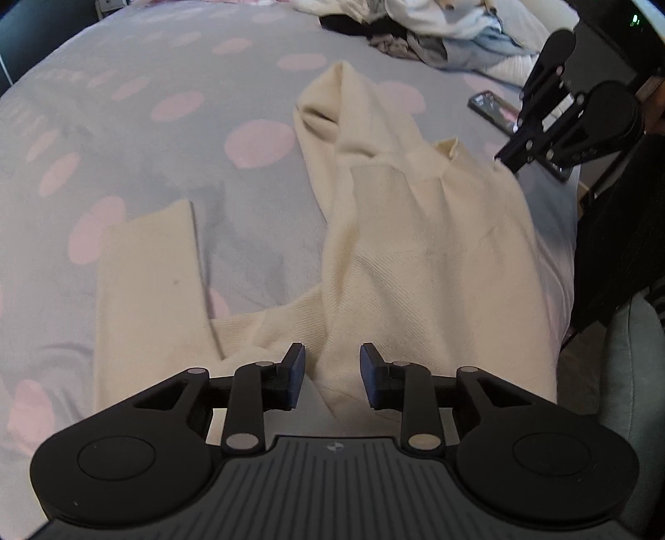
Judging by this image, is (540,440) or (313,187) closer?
(540,440)

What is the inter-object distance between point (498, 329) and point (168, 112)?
1.307ft

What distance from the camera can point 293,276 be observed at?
0.677ft

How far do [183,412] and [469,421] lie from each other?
0.255 feet

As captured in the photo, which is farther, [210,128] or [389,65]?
[389,65]

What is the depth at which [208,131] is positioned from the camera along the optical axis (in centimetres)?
27.7

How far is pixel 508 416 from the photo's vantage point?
6.3 cm

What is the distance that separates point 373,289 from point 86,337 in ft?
0.693

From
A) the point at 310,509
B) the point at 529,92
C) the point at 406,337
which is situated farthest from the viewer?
the point at 529,92

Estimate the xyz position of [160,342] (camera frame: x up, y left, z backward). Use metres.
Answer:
(-0.042, 0.114, -0.176)

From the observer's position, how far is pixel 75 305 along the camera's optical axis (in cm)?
18.6

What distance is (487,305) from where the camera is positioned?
0.553 ft

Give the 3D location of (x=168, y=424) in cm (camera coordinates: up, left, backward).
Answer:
(-3.5, 4.0, -6.1)

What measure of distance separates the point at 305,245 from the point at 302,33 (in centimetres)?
44.6

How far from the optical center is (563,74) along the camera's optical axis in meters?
0.149

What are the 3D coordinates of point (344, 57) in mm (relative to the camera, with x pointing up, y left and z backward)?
(319, -14, -366)

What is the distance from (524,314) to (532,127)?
0.508 ft

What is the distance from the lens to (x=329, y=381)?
0.158m

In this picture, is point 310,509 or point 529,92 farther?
point 529,92

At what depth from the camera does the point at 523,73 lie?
1.123ft

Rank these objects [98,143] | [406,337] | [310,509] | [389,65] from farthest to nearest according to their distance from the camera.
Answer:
[389,65], [98,143], [406,337], [310,509]

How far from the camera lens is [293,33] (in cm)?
41.4

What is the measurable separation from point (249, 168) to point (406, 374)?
22.3cm
